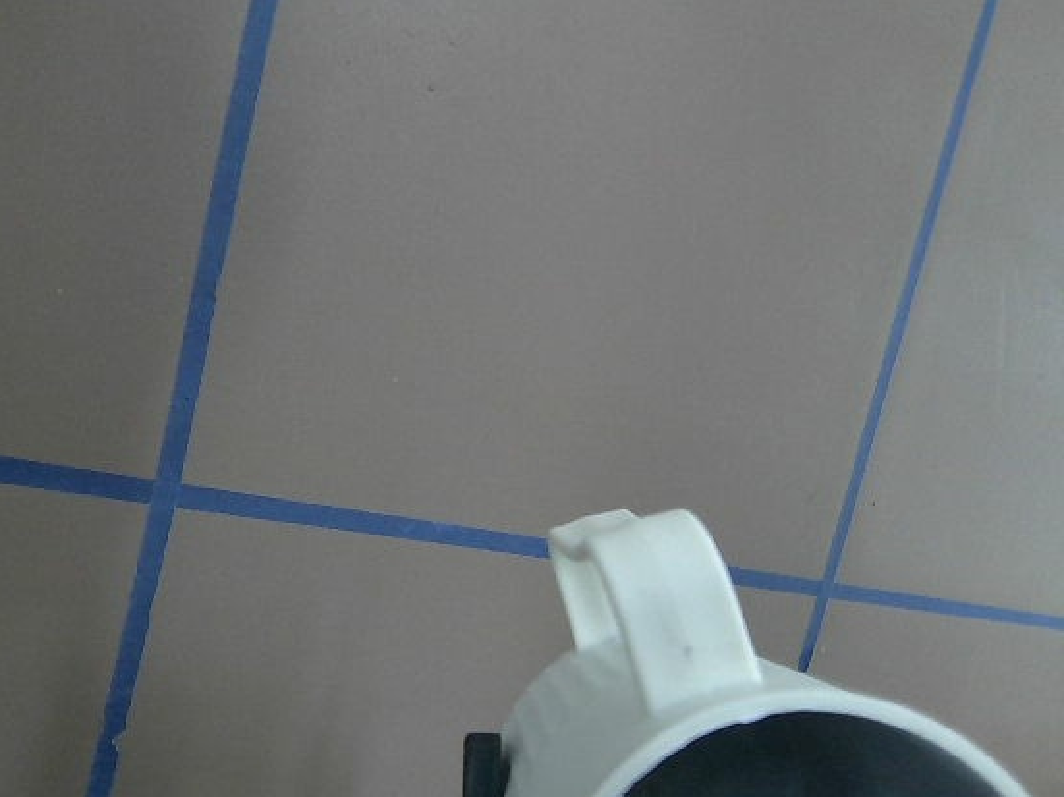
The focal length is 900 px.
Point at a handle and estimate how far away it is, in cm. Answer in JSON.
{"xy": [645, 583], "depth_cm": 14.0}
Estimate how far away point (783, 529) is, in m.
0.514
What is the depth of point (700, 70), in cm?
43.4
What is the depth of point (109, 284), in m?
0.332
